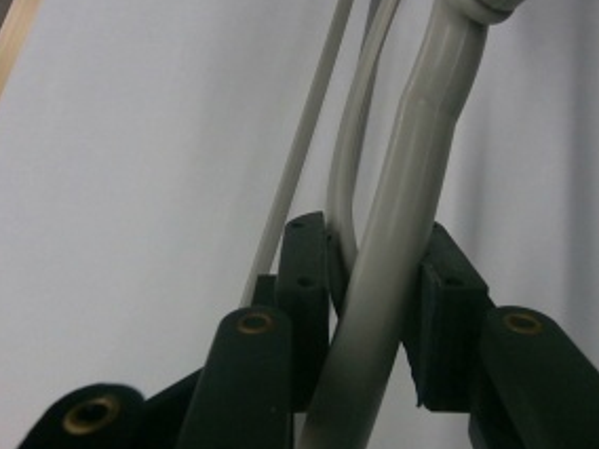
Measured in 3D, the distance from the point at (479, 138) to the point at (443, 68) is 10.3 cm.
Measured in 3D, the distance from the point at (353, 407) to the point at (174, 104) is 22.5 cm.
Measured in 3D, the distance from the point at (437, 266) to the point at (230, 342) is 3.8 cm.
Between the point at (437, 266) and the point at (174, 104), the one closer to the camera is the point at (437, 266).
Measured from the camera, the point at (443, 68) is 8.2 cm away.
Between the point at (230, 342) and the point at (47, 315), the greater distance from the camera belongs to the point at (47, 315).
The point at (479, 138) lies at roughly 17.5 cm from the camera.
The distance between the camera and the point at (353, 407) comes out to 7.8 cm.
